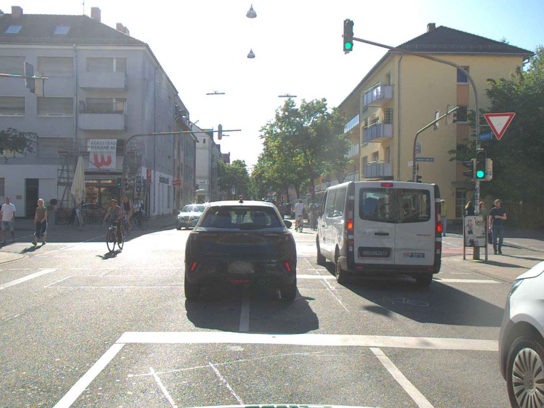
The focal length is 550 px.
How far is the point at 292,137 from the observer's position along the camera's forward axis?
157ft

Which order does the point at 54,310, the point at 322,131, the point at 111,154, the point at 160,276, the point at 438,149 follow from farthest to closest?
the point at 322,131
the point at 438,149
the point at 111,154
the point at 160,276
the point at 54,310

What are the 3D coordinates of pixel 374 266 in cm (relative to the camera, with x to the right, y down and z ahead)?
(186, 108, 999)

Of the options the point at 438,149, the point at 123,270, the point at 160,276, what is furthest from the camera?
the point at 438,149

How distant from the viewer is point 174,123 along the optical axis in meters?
56.2

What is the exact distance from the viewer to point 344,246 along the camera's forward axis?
416 inches

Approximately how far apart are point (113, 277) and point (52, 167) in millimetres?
31216

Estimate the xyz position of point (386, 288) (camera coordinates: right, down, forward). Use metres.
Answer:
(2.14, 1.50, 10.33)

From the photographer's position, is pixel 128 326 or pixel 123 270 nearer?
pixel 128 326

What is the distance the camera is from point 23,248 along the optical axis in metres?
18.9

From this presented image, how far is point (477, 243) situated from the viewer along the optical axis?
53.3 ft

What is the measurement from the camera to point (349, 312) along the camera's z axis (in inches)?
309

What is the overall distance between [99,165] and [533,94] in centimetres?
2814

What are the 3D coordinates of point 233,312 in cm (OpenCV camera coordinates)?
(-54, 145, 769)

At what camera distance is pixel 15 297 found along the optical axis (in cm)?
882

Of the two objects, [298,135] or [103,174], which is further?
[298,135]

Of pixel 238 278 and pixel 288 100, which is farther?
pixel 288 100

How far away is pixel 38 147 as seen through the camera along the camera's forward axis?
3966 cm

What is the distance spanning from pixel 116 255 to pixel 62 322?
9.14m

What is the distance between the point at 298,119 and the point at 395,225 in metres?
43.1

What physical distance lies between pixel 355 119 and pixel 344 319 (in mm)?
49757

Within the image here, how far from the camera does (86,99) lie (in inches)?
1563

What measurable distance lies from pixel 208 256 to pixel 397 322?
2830mm
